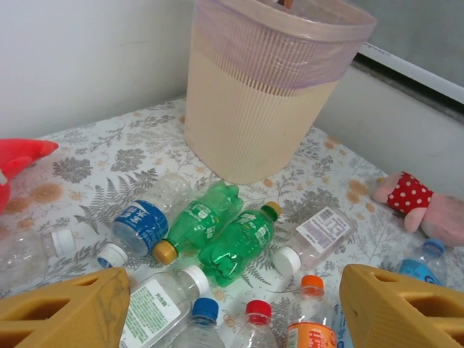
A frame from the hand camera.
the blue-labelled bottle at (141, 221) L/R of the fingertips	left
finger-to-pink liner at (290, 51) gap	30.7 cm
the blue-labelled bottle at (141, 221) ahead of fingertips along the gripper's pointing direction	23.2 cm
